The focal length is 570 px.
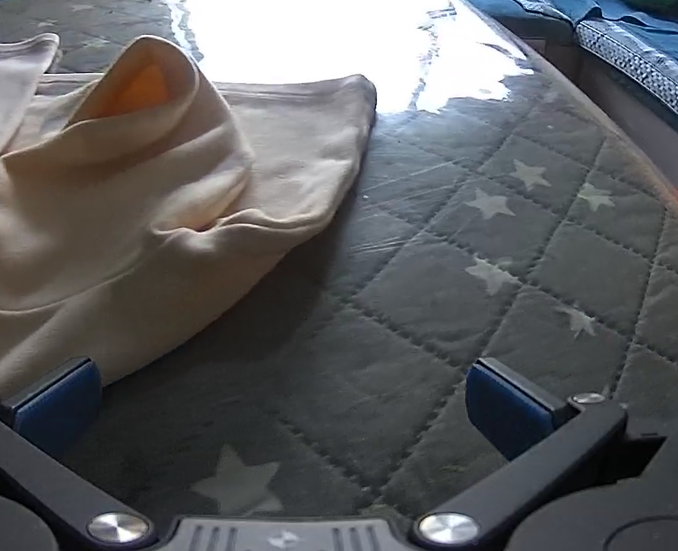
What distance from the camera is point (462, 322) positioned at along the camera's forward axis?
213mm

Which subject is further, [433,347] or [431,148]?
[431,148]

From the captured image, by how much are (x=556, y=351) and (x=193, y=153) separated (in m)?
0.181

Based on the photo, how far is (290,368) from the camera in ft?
0.645

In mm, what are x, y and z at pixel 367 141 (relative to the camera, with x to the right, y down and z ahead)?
(15, -70, 292)

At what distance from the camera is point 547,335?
0.686 ft

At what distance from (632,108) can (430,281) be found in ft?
4.849

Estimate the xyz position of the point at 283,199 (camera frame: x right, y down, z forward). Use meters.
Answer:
(-0.024, -0.034, 0.248)

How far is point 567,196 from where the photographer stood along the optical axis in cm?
26.6

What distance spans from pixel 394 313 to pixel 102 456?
11.6 cm

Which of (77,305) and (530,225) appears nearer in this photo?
(77,305)

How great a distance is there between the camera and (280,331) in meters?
0.208

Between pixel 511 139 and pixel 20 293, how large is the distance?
0.843 ft

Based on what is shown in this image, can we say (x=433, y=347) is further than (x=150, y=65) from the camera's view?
No

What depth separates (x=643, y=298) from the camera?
0.734 ft

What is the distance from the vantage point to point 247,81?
13.44 inches

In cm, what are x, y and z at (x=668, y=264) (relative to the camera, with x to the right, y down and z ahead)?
(15.9, -0.2, 24.0)

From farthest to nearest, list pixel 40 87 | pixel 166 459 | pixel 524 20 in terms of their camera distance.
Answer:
pixel 524 20, pixel 40 87, pixel 166 459

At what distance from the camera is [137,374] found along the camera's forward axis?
19.0 centimetres

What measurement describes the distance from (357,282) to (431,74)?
0.658 ft

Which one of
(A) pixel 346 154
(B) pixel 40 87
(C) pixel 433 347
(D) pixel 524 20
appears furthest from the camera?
(D) pixel 524 20

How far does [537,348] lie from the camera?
0.204 meters

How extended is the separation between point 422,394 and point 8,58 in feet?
1.334
